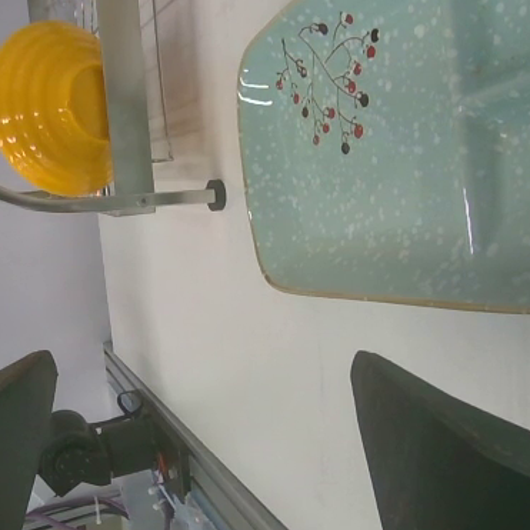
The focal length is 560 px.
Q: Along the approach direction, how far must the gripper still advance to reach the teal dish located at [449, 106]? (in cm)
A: about 10 cm
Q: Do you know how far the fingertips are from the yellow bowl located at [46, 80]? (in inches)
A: about 12 in
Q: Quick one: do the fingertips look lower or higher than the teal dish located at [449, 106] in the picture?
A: lower
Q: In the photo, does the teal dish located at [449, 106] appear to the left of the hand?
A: no
